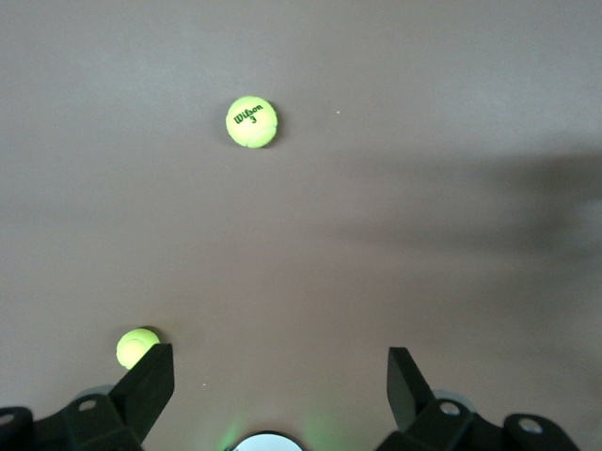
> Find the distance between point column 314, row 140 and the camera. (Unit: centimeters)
54.4 cm
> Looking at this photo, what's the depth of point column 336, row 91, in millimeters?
524 mm
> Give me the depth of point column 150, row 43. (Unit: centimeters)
50.8 cm
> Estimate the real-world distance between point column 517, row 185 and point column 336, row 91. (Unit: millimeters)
315 mm
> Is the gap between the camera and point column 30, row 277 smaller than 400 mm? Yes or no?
no
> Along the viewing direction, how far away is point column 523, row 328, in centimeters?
63.2 cm
